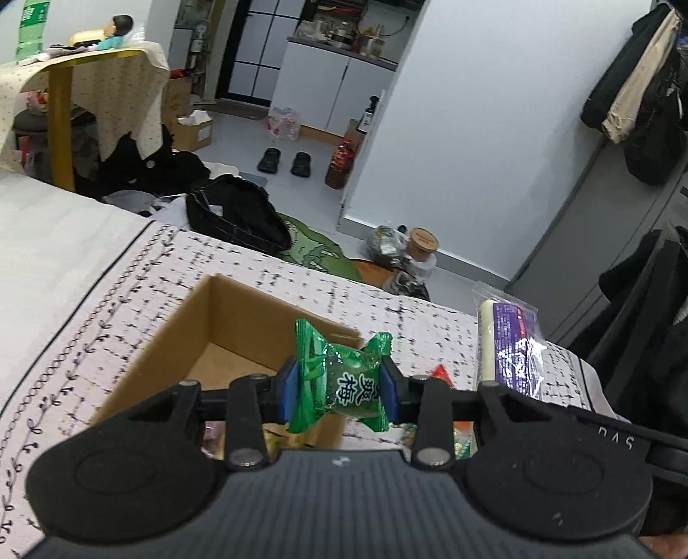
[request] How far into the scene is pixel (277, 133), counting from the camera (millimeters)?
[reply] about 2141 millimeters
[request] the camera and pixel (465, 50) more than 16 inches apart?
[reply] yes
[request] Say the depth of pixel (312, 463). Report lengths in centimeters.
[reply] about 5.8 centimeters
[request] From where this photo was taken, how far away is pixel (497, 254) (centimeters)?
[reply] about 145.4 centimeters
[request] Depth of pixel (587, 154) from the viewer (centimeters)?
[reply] about 102.6 centimeters
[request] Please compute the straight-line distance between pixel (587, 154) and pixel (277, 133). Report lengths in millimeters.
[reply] about 2006 millimeters
